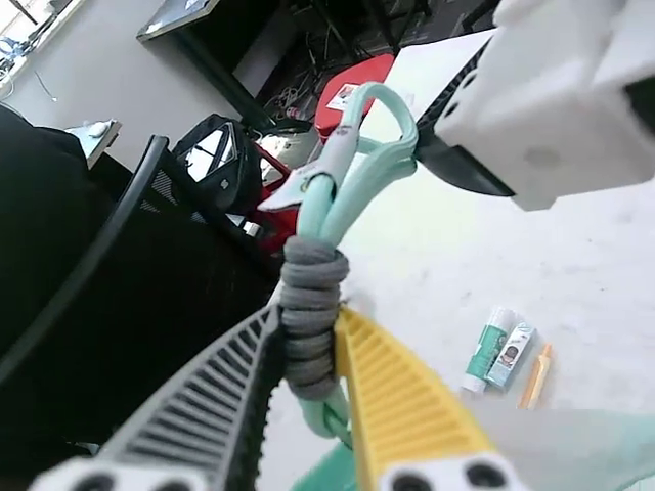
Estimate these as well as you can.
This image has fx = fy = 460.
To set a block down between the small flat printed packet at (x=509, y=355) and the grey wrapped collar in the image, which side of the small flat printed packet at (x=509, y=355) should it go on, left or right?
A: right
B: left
B
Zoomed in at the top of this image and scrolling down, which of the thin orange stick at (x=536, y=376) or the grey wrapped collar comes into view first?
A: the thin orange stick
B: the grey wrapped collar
B
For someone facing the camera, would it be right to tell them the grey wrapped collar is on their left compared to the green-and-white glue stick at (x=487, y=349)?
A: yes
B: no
B
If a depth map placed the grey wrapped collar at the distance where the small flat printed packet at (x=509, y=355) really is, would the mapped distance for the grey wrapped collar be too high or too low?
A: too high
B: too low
A
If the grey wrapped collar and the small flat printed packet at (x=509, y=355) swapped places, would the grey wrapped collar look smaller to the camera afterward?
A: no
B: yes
B
